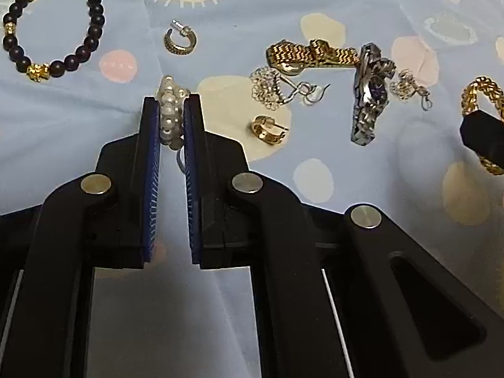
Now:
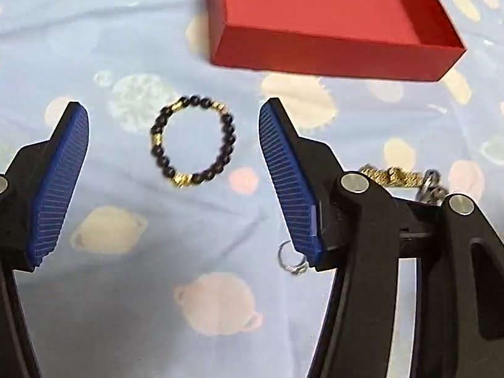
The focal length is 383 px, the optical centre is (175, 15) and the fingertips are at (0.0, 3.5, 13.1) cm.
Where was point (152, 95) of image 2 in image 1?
out of view
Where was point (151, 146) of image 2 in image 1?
[3, 38]
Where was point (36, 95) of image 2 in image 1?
out of view
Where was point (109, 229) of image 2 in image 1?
out of view
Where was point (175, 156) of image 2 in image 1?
[30, 46]
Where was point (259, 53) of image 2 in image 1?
out of view
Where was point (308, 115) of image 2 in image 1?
out of view
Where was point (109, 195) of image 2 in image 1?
out of view
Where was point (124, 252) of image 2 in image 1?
out of view
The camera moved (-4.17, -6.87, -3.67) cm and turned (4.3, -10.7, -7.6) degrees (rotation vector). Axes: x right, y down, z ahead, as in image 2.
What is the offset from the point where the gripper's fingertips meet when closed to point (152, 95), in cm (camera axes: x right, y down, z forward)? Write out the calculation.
Match in image 1: out of view, so can't triangulate
Depth by eye ~ 26.9 cm
Right of the camera = (x - centre x) * depth / focal length = (152 - 175) * 26.9 / 383 = -1.6 cm
Down from the camera = (y - centre y) * depth / focal length = (95 - 15) * 26.9 / 383 = 5.6 cm
From the fingertips = (right, down, depth) - fingertips = (-1.6, 5.6, 26.9) - (0.0, 3.5, 13.1) = (-1.6, 2.1, 13.8) cm
Between the fingers? no
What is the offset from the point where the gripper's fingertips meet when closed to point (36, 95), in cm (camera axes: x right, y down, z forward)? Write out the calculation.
Match in image 1: out of view, so can't triangulate
Depth by eye ~ 25.3 cm
Right of the camera ~ -9.8 cm
Down from the camera ~ 5.6 cm
From the fingertips = (right, down, depth) - fingertips = (-9.8, 5.6, 25.3) - (0.0, 3.5, 13.1) = (-9.8, 2.1, 12.2) cm
Between the fingers? no
